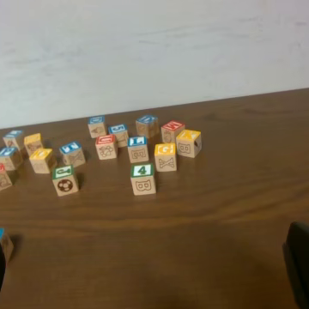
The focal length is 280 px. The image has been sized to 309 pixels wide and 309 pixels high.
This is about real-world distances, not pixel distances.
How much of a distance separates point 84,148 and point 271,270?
360 mm

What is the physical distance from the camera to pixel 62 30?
1.748ft

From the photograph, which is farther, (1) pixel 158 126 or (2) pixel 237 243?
(1) pixel 158 126

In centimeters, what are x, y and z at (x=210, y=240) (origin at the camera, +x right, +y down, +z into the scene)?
(5.9, 9.2, 30.2)

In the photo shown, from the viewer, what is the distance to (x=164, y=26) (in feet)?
1.764

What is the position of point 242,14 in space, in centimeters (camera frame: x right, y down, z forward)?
(16.5, -26.5, 53.2)

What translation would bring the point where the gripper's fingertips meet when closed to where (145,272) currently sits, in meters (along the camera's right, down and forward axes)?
(-0.003, 0.083, 0.182)

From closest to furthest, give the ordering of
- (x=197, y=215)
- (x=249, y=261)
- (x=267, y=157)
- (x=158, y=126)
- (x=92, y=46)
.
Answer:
(x=249, y=261), (x=197, y=215), (x=267, y=157), (x=158, y=126), (x=92, y=46)

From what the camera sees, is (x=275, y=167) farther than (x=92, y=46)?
No

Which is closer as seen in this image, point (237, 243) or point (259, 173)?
point (237, 243)

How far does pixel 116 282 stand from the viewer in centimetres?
27.1

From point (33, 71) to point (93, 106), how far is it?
0.471 feet

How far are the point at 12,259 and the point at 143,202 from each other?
16.9cm

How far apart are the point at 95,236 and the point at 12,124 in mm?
441

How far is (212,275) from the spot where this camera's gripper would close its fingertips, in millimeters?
201

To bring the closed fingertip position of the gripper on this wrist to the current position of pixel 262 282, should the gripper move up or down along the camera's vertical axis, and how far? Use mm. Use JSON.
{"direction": "down", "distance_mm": 81}

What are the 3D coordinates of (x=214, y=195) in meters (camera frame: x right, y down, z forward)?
(0.076, 0.052, 0.361)

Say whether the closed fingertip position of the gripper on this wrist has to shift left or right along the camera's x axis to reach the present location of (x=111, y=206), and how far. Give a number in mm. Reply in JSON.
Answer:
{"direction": "left", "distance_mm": 51}

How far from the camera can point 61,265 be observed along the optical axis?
0.963ft

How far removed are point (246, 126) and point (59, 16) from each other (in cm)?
40.7

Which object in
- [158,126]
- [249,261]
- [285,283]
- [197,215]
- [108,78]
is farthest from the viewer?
[108,78]

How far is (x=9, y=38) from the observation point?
0.536 metres

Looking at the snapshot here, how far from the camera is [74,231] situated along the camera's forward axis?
334 mm

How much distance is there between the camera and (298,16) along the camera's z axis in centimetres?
53.9

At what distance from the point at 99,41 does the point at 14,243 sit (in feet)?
1.322

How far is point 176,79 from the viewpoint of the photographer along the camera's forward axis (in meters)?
0.592

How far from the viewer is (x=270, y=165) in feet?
1.314
